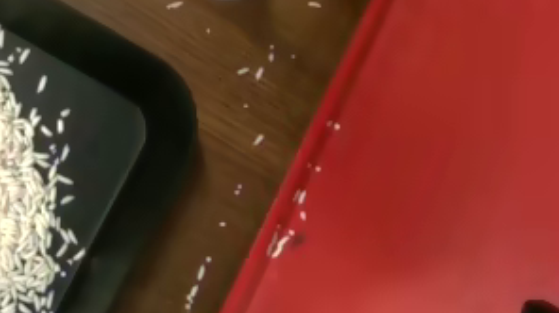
1. Camera distance of point (x=237, y=283)?
a) 257 millimetres
b) 427 millimetres
a) 257 millimetres
2. Depth to point (x=186, y=247), please.
a) 148 millimetres
b) 431 millimetres
c) 737 millimetres
d) 252 millimetres
d) 252 millimetres
3. From where this photo was taken, how far away is point (x=220, y=285)?
a) 258 millimetres
b) 168 millimetres
c) 110 millimetres
d) 72 millimetres
a) 258 millimetres
